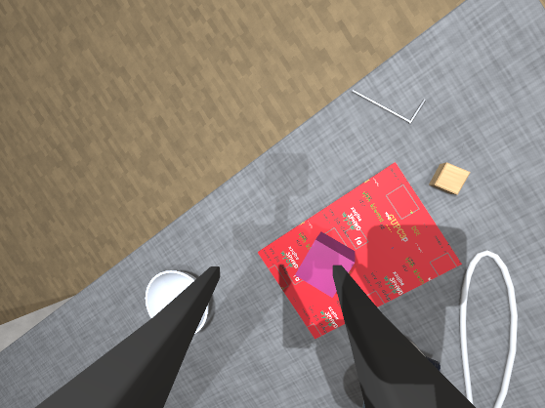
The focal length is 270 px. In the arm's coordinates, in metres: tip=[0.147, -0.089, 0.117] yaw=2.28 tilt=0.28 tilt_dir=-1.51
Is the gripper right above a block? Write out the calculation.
Block: pixel (323, 262)
Spot straight below the gripper: (315, 227)
Gap right in the picture: about 0.015 m
Gap up in the picture: about -0.026 m
Picture right, in the arm's axes = (cos(yaw), sin(yaw)) = (cos(2.28), sin(2.28)) = (-0.651, 0.759)
Picture up, in the arm's axes = (-sin(yaw), cos(yaw)) = (-0.759, -0.651)
Move = gap right * picture right + gap up * picture up = 0.015 * (-0.651, 0.759) + (-0.026) * (-0.759, -0.651) = (0.010, 0.028) m
Goal = tip + move = (0.147, -0.089) + (0.010, 0.028) = (0.157, -0.061) m
Length of the move = sqrt(0.010^2 + 0.028^2) = 0.030 m
Lined up (within 0.02 m)? 0.030 >= 0.02, so no
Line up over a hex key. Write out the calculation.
Hex key: pixel (388, 109)
Spot straight below the gripper: (315, 227)
Gap right in the picture: about 0.077 m
Gap up in the picture: about 0.129 m
Picture right, in the arm's axes = (cos(yaw), sin(yaw)) = (cos(2.28), sin(2.28)) = (-0.651, 0.759)
Picture up, in the arm's axes = (-sin(yaw), cos(yaw)) = (-0.759, -0.651)
Move = gap right * picture right + gap up * picture up = 0.077 * (-0.651, 0.759) + 0.129 * (-0.759, -0.651) = (-0.148, -0.026) m
Goal = tip + move = (0.147, -0.089) + (-0.148, -0.026) = (-0.001, -0.115) m
Length of the move = sqrt((-0.148)^2 + (-0.026)^2) = 0.150 m
Lined up before the move (within 0.02 m)? 0.150 >= 0.02, so no
